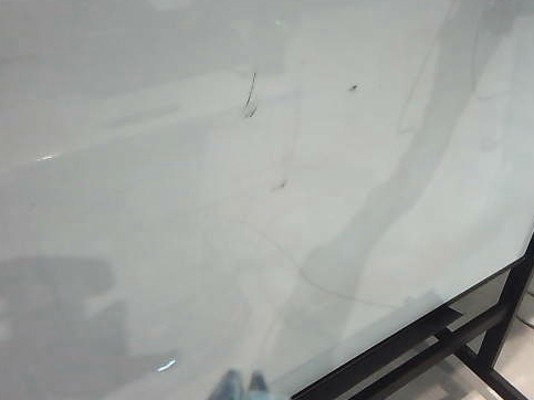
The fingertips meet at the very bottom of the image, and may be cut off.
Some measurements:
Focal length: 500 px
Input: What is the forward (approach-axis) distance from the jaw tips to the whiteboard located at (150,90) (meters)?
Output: The whiteboard located at (150,90): 0.301 m.
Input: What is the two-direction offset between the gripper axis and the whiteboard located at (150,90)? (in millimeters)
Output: Move the gripper 101 mm to the left and 39 mm down.
